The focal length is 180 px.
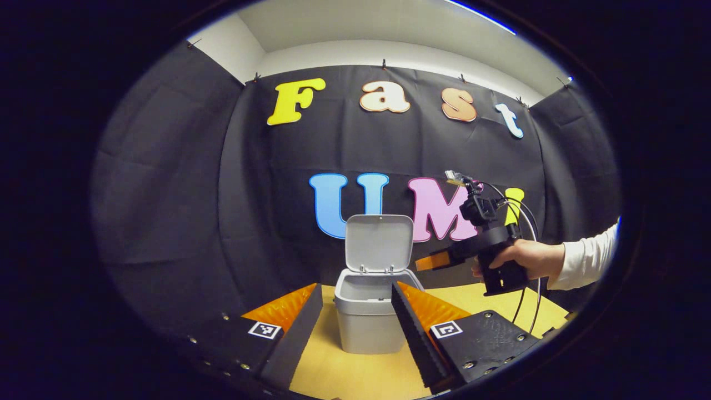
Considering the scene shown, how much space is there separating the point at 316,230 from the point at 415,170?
1.674ft

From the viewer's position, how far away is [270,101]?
0.708 meters

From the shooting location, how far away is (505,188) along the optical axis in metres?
0.659

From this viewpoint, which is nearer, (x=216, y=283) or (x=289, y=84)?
(x=216, y=283)

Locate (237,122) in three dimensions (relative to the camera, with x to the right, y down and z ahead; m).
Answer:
(-0.591, -0.465, 0.661)

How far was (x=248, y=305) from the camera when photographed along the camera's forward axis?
26.33 inches

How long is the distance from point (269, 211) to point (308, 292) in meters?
0.717

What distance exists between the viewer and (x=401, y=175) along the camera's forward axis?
2.329ft

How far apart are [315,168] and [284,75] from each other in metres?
0.717

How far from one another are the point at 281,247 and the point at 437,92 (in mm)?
1207

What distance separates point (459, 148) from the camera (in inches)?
27.10

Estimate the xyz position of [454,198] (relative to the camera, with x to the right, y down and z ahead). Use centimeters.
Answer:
(43.2, -2.9, 69.0)

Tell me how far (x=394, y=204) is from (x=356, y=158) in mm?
268

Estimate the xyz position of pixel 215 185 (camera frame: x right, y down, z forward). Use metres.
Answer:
(-0.630, -0.096, 0.620)

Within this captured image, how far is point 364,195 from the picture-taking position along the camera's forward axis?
0.716 metres

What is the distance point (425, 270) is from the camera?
2.462 feet

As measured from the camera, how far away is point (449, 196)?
0.692m

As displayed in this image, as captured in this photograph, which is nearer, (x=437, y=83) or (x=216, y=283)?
(x=216, y=283)

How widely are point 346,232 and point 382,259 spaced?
5.50 inches

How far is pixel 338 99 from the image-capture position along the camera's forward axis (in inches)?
28.27
